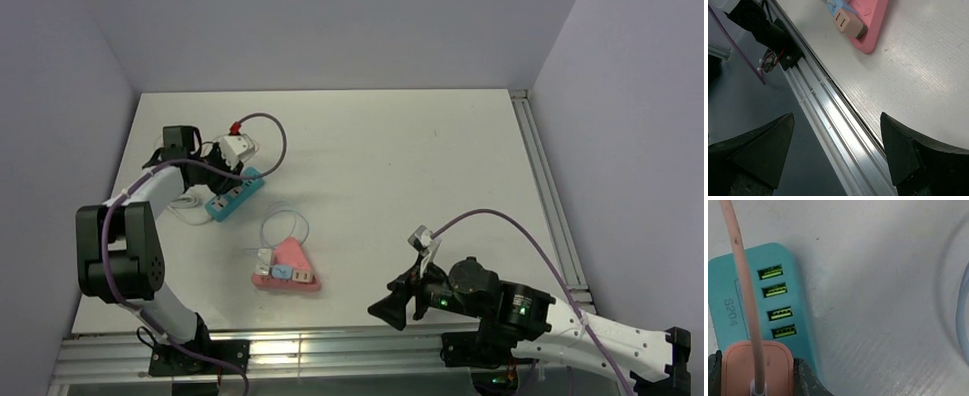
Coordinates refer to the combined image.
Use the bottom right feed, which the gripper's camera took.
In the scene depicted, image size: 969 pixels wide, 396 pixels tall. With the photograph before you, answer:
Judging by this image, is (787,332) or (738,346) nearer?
(738,346)

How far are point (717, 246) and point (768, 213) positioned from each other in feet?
0.123

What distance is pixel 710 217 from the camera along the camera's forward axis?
0.695 feet

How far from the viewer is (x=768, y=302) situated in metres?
0.179

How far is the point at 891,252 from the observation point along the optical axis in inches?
8.35

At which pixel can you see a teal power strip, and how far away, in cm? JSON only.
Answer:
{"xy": [732, 299], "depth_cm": 17.9}

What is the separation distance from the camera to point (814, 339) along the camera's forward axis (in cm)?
19.9

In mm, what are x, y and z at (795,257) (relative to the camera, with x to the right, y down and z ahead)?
(-26, -24, 211)

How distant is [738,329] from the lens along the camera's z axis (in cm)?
17.8

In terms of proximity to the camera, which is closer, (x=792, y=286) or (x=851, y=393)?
(x=792, y=286)

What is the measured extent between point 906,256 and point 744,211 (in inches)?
3.89

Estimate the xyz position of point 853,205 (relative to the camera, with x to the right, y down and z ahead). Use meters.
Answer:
(0.008, -0.053, 0.213)

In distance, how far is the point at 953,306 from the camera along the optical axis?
211 mm

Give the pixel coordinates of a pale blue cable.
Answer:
(962, 322)

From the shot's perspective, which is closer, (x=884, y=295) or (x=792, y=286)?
(x=792, y=286)

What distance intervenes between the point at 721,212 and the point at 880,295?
107mm

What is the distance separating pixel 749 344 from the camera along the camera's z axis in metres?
0.133

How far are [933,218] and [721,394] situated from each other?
152mm

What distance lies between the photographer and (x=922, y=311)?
21.1cm
